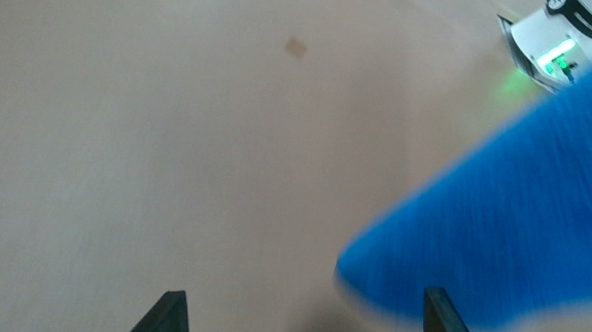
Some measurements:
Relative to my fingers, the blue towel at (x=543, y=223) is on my right.
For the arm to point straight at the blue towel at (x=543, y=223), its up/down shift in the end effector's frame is 2.3cm up.
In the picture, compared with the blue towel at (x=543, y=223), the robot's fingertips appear lower.
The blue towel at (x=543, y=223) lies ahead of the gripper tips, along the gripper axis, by 2.8cm.
